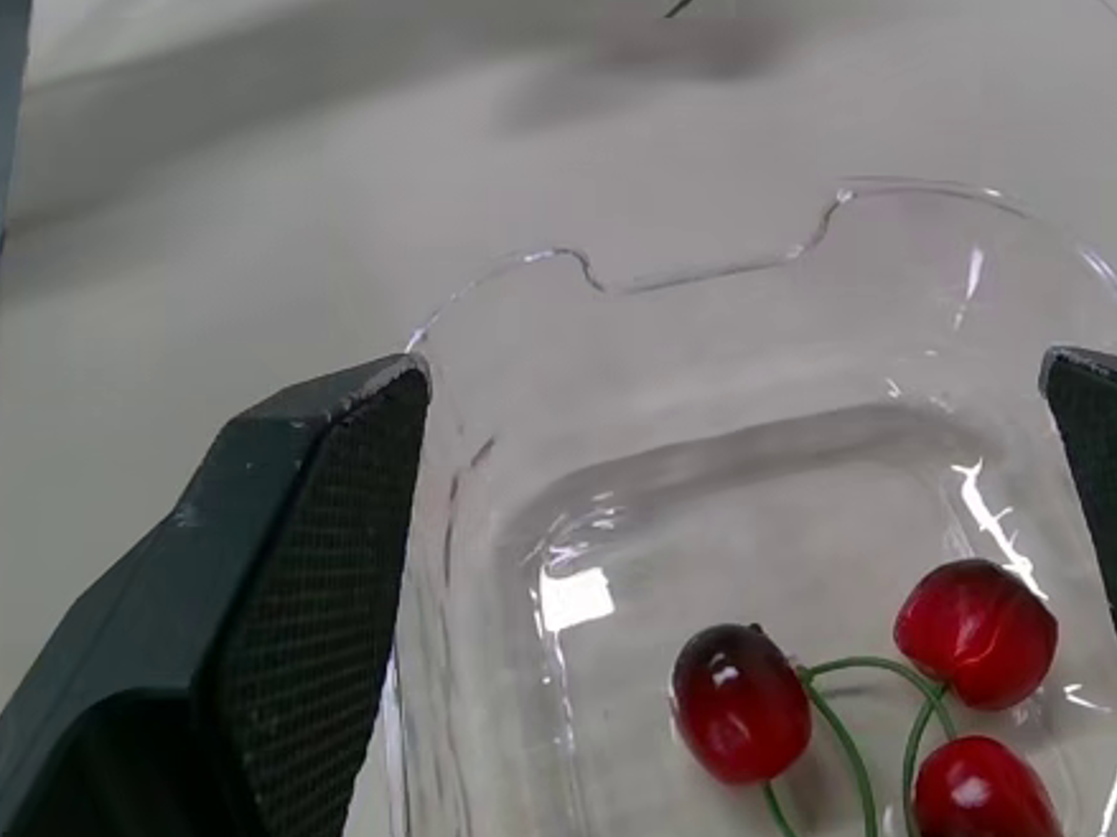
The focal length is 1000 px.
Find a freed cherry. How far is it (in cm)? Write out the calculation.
Location: (741, 703)
Edges: (693, 636), (782, 769)
Size in the image = √((782 − 693)² + (769 − 636)²) = 160 px
Physical size ≈ 3.1 cm
Distance = focal length × physical size / size in the image = 1000 × 3.1 / 160 = 19.4 cm
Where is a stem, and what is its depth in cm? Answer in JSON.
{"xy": [774, 810], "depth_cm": 21.0}
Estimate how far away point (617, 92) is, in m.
0.343
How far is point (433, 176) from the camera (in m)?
0.325
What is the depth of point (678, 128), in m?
0.332
